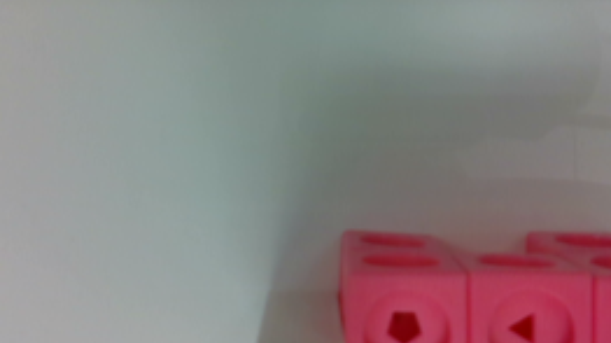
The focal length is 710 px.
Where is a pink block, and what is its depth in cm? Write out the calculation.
Pixel: (404, 285)
Opposite edges: (343, 312), (465, 312)
Size in the image = 465 − 343 = 122 px
Real size ≈ 1.9 cm
Distance from the camera = focal length × real size ÷ size in the image = 710 × 1.9 ÷ 122 = 11.1 cm
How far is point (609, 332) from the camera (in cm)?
11.4
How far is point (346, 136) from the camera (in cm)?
15.1
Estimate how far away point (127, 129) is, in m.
0.150
